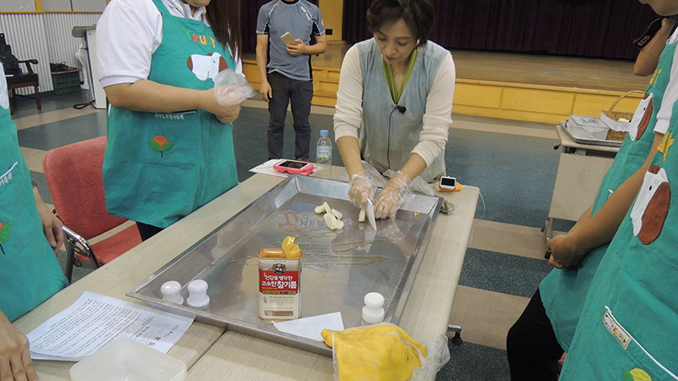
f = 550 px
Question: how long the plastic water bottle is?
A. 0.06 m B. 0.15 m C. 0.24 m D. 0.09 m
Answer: C.

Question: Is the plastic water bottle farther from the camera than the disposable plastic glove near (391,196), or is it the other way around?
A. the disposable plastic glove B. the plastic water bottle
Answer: B.

